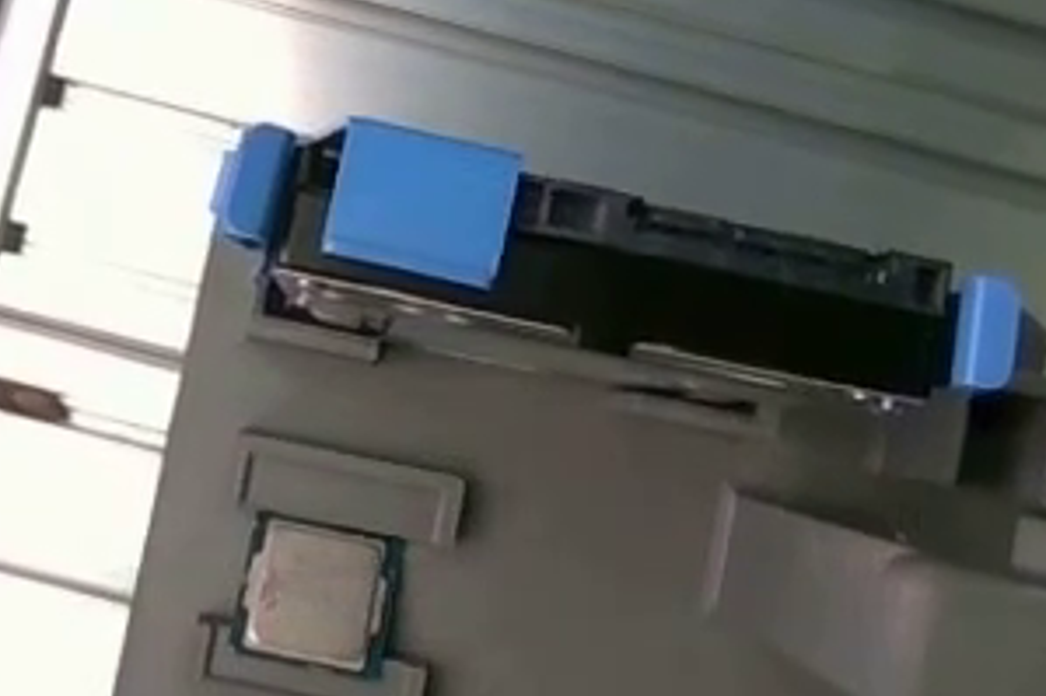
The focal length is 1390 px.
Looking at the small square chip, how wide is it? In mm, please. 35
